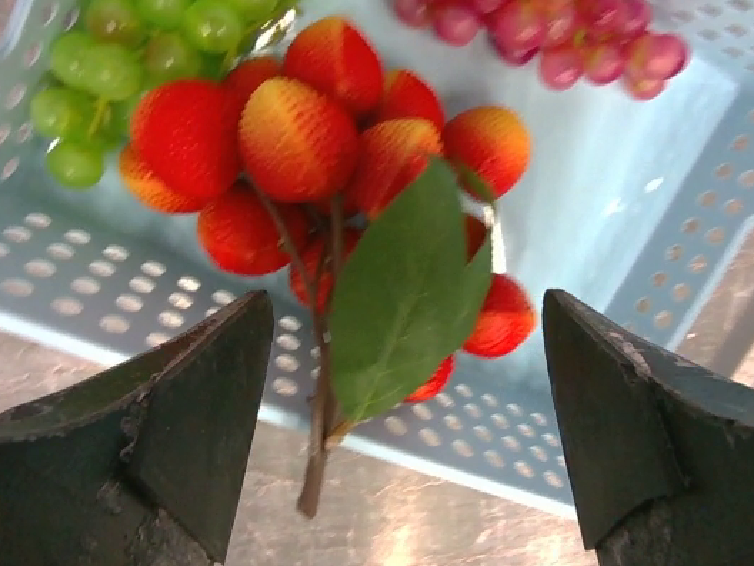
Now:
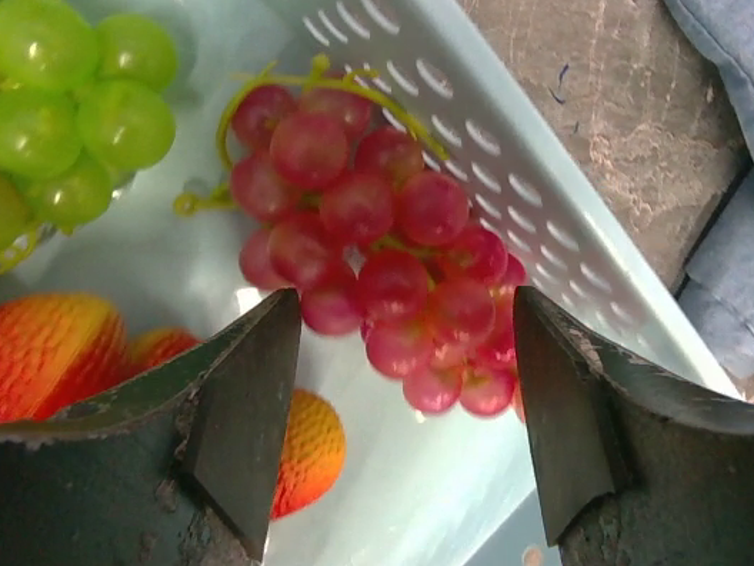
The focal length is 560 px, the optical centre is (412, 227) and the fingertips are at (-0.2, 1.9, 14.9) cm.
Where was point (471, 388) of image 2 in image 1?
[590, 58]
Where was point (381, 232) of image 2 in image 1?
out of view
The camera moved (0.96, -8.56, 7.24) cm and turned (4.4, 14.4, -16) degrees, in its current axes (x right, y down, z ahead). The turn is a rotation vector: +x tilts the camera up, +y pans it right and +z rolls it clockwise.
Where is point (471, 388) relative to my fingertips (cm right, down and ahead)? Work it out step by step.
In image 1: (590, 58)
Lens distortion: small
Corrected for the turn = (590, 58) rotated by (-4.4, -14.4, 16) degrees = (474, 144)
Shift in y = 144 - 388 = -244 px
Pixels from centre = 144 - 227 = -83 px
Depth = (focal length × move down - pixels from centre × move ahead) / shift = (560 × (-8.56) - (-83) × 7.24) / (-244) = (-4793.6 - (-600.92)) / (-244) = -4192.68 / (-244) = 17.2 cm
Right of the camera = (x - centre x) × depth / focal length = (471 - 412) × 17.2 / 560 = 1.8 cm
Down from the camera = (y - centre y) × depth / focal length = (388 - 227) × 17.2 / 560 = 4.9 cm
From the fingertips = (right, down, depth) - fingertips = (1.8, 4.9, 17.2) - (-0.2, 1.9, 14.9) = (2.0, 3.0, 2.3) cm
Between the fingers? no
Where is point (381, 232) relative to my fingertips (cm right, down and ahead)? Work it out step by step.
In image 1: out of view, so can't triangulate
Depth ≈ 13.0 cm
Right of the camera = (x - centre x) × depth / focal length = (381 - 412) × 13.0 / 560 = -0.7 cm
Down from the camera = (y - centre y) × depth / focal length = (232 - 227) × 13.0 / 560 = 0.1 cm
From the fingertips = (right, down, depth) - fingertips = (-0.7, 0.1, 13.0) - (-0.2, 1.9, 14.9) = (-0.5, -1.8, -1.9) cm
Between the fingers? no
